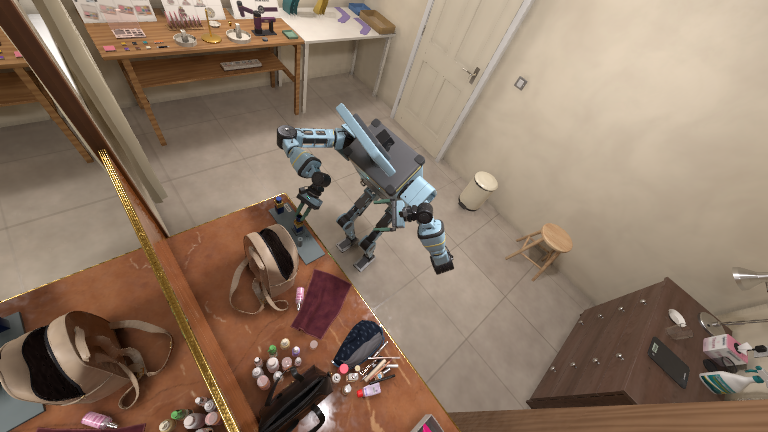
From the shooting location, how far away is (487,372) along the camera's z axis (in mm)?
2079

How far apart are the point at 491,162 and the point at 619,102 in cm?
111.3

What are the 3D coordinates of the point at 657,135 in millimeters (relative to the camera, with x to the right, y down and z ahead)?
(1859, -547, 1912)

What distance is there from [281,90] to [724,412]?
3860mm

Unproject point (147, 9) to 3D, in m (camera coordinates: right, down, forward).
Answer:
(-1.740, -1.519, 2.070)

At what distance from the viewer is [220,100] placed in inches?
116.67

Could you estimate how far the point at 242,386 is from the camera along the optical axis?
1.036 meters

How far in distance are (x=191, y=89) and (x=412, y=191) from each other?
2791mm

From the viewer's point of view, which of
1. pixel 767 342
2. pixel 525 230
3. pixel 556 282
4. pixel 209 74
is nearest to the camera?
pixel 767 342

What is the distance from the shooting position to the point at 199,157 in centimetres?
248.9

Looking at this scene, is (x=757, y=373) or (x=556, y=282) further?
(x=556, y=282)

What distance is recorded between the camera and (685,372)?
154.5 centimetres

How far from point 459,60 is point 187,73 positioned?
2.435 metres

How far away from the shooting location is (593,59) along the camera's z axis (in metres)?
1.999

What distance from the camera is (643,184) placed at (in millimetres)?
2074

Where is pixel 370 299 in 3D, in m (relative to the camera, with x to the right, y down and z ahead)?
(-0.104, 0.642, 2.161)

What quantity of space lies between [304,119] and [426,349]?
261.3 cm

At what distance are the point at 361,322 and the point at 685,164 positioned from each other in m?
2.338

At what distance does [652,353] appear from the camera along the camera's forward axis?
1557mm

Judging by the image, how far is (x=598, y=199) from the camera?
91.79 inches

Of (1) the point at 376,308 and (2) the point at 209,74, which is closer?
(1) the point at 376,308

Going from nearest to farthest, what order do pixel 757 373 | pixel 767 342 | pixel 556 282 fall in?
pixel 757 373, pixel 767 342, pixel 556 282

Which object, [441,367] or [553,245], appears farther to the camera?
[553,245]
